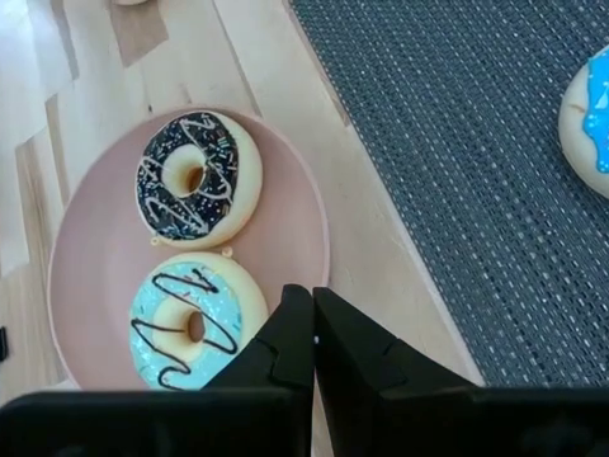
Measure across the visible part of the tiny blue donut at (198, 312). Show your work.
Physical size: about 7.9 cm
Opposite edges: (137, 370), (240, 266)
Size in pixels = sqrt((240 - 137)^2 + (370 - 266)^2) = 146 px
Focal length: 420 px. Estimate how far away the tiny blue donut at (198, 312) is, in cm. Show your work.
Distance from the camera = focal length * physical size / size in pixels = 420 * 7.9 / 146 = 22.7 cm
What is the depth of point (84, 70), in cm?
35.2
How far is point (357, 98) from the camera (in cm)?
24.5
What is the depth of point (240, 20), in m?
0.29
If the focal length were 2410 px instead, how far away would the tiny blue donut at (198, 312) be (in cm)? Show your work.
Distance from the camera = focal length * physical size / size in pixels = 2410 * 7.9 / 146 = 130.4 cm
